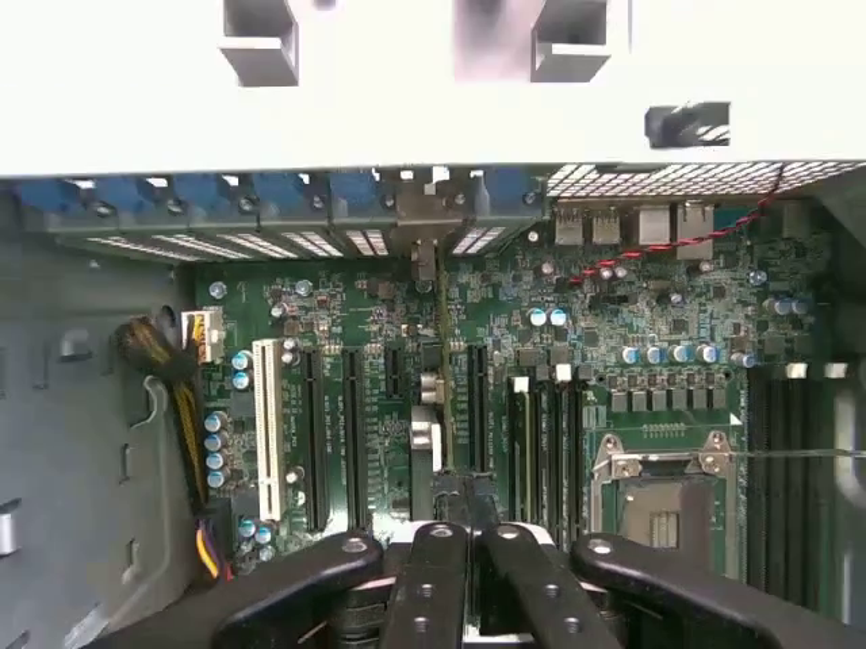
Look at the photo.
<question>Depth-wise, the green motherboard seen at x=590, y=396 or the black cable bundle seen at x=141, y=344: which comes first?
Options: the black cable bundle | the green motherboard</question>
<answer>the black cable bundle</answer>
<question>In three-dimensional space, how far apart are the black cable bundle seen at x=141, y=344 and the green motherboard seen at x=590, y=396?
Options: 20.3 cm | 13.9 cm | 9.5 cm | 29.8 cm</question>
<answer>20.3 cm</answer>
